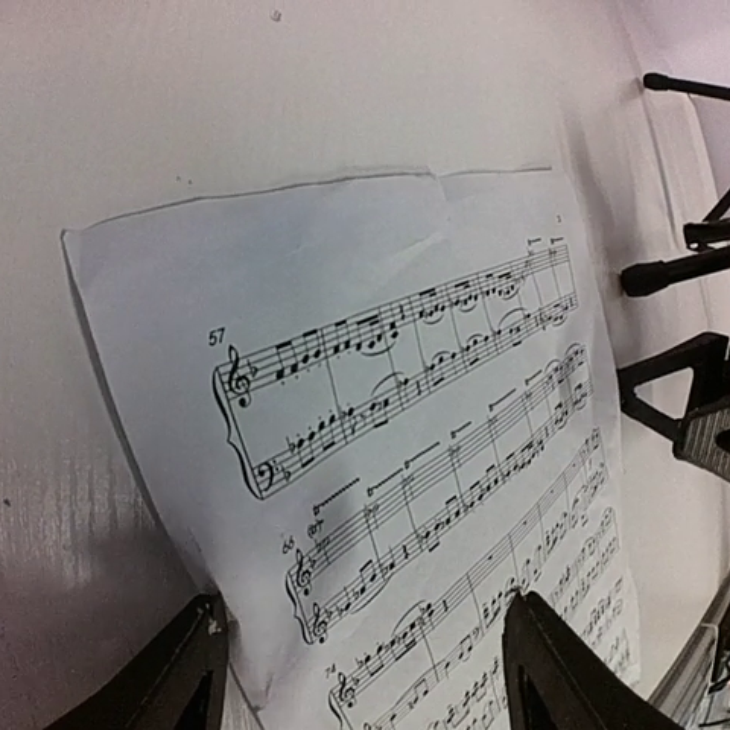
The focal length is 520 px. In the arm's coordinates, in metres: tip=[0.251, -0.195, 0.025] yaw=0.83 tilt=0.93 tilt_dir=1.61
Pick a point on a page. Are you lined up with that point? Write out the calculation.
Page: pixel (356, 371)
Spot straight below the gripper: (296, 597)
Gap right in the image ≈ 0.017 m
Gap up in the image ≈ 0.054 m
Image right, in the arm's axes = (cos(yaw), sin(yaw)) = (cos(0.83), sin(0.83)) = (0.675, 0.738)
Image up, in the arm's axes = (-sin(yaw), cos(yaw)) = (-0.738, 0.675)
Move = gap right * image right + gap up * image up = 0.017 * (0.675, 0.738) + 0.054 * (-0.738, 0.675) = (-0.028, 0.049) m
Target = tip + move = (0.251, -0.195) + (-0.028, 0.049) = (0.223, -0.146) m
Distance to move = sqrt((-0.028)^2 + 0.049^2) = 0.056 m
Lined up (within 0.02 m)? 0.056 >= 0.02, so no
